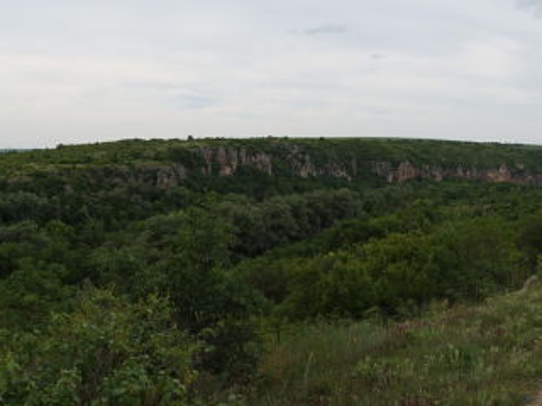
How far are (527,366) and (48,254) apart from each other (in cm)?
5931

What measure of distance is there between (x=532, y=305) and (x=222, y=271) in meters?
7.32

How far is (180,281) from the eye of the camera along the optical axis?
9.78 metres

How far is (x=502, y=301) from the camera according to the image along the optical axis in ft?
47.3

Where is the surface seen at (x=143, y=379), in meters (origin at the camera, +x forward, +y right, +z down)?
(5.26, -1.06, 1.50)

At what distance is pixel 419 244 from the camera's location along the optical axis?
31796mm

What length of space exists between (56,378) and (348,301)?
20410 millimetres

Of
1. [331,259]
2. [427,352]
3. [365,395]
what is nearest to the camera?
[365,395]

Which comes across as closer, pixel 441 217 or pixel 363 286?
pixel 363 286

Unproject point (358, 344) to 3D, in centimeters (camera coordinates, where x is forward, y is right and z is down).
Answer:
(1140, 168, 269)

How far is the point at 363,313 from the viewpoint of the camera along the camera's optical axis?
2244 cm

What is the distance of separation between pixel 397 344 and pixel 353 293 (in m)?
14.8

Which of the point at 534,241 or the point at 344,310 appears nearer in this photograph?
the point at 344,310

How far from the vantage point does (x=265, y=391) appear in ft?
31.3

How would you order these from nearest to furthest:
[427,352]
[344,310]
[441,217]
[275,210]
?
1. [427,352]
2. [344,310]
3. [441,217]
4. [275,210]

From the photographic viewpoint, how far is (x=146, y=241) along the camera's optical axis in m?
13.3

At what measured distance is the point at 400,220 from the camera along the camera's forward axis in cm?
6035

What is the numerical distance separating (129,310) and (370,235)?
54093 millimetres

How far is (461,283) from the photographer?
23.5 metres

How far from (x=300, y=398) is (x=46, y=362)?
3.94 metres

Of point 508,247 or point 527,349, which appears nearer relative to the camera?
point 527,349

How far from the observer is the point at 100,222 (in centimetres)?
8033

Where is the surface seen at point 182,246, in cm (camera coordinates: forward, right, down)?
(989, -138, 70)
